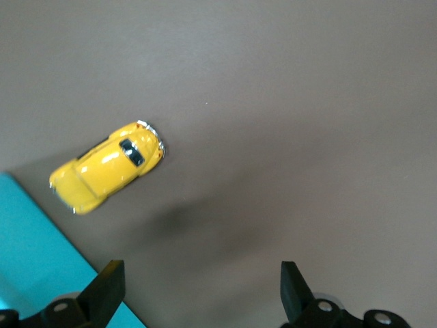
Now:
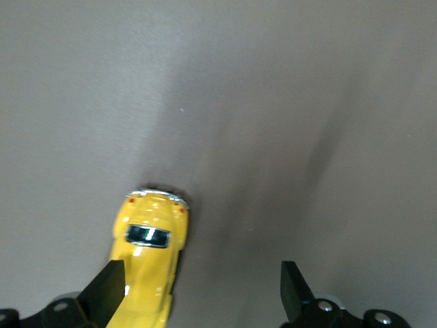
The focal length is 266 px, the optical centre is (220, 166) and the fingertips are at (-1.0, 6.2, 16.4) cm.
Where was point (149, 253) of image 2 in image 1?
[123, 161]
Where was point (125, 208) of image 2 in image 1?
[131, 126]
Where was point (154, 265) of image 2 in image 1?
[119, 171]
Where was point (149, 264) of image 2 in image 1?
[117, 167]
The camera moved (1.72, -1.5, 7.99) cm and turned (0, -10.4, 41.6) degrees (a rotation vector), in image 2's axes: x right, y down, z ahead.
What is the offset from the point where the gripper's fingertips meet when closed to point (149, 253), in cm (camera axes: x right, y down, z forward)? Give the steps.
In image 1: (123, 161)
Lens distortion: small
Corrected for the turn = (123, 161) rotated by (0, 10.4, -41.6) degrees = (191, 208)
Shift in y = 208 − 253 = -45 px
Pixels from centre = 208 − 166 = 42 px
Depth = (focal length × move down − pixels from centre × move ahead) ÷ shift = (266 × (-1.5) − 42 × 7.99) ÷ (-45) = (-399 − 335.58) ÷ (-45) = -734.58 ÷ (-45) = 16.3 cm
Right of the camera = (x − centre x) × depth ÷ focal length = (149 − 220) × 16.3 ÷ 266 = -4.4 cm
Down from the camera = (y − centre y) × depth ÷ focal length = (253 − 166) × 16.3 ÷ 266 = 5.3 cm
Offset = (right, down, depth) − fingertips = (-4.4, 5.3, 16.3) − (-1.0, 6.2, 16.4) = (-3.4, -0.9, -0.1) cm
If I closed now, would that point be between the fingertips? maybe
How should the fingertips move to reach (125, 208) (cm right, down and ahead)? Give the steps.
In image 1: (131, 126)
Lens distortion: small
Corrected for the turn = (131, 126) rotated by (0, 10.4, -41.6) degrees = (175, 178)
Shift in x = 175 − 125 = 50 px
Pixels from centre = 175 − 220 = -45 px
Depth = (focal length × move right − pixels from centre × move ahead) ÷ shift = (266 × 1.72 − (-45) × 7.99) ÷ 50 = (457.52 − (-359.55)) ÷ 50 = 817.07 ÷ 50 = 16.3 cm
Right of the camera = (x − centre x) × depth ÷ focal length = (125 − 220) × 16.3 ÷ 266 = -5.8 cm
Down from the camera = (y − centre y) × depth ÷ focal length = (208 − 166) × 16.3 ÷ 266 = 2.6 cm
Offset = (right, down, depth) − fingertips = (-5.8, 2.6, 16.3) − (-1.0, 6.2, 16.4) = (-4.8, -3.6, -0.1) cm
If I closed now, would that point be between the fingertips? no
